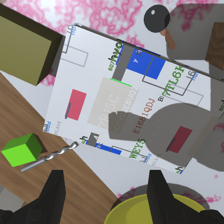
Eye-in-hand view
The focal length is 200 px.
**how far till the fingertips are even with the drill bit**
5.1 in

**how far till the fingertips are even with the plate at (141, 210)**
4.9 in

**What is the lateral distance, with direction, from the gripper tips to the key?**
Right 2.0 in

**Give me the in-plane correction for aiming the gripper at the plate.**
Right 2.1 in and down 7.5 in

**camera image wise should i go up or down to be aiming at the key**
Up

